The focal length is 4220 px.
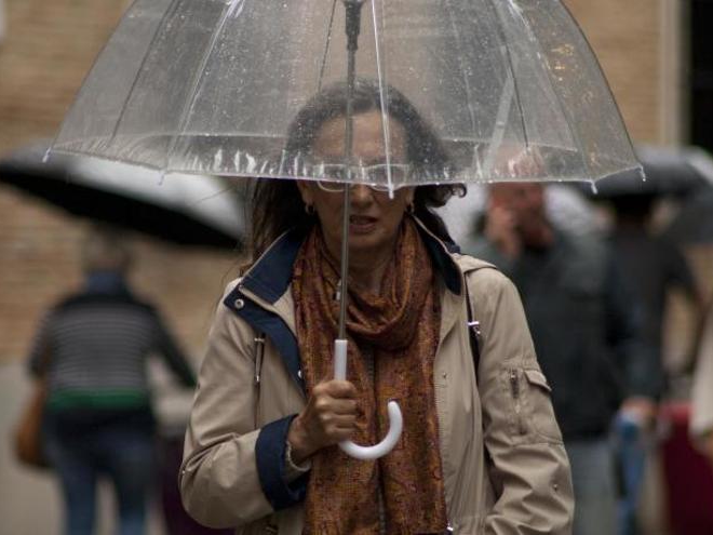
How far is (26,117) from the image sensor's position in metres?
22.9

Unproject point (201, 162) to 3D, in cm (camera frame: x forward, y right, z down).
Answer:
(780, -29, -19)

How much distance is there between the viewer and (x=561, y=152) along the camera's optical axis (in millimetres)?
7963

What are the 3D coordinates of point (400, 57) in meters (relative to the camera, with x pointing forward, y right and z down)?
(7.76, 0.08, -0.39)

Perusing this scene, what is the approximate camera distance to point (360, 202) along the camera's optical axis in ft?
25.6

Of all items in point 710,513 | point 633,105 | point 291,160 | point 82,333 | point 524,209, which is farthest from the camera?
point 633,105

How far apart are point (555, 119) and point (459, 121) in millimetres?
268

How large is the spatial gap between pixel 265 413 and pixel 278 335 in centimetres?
17

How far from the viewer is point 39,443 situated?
1943 cm

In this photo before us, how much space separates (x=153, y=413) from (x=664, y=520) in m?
4.79

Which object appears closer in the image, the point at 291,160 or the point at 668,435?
the point at 291,160

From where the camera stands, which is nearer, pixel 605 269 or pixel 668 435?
pixel 605 269

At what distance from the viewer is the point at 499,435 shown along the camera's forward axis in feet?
25.9

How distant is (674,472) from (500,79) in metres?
15.2

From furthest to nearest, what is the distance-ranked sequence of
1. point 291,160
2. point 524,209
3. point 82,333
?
point 82,333
point 524,209
point 291,160

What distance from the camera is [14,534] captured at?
23.0 meters

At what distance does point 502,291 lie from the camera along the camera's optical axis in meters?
8.03

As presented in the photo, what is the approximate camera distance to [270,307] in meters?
7.83

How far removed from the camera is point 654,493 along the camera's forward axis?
84.8 ft

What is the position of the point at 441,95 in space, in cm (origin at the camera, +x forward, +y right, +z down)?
(781, 16, -32)

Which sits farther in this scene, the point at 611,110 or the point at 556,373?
the point at 556,373

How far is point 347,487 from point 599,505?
303 inches

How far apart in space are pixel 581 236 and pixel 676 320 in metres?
13.9
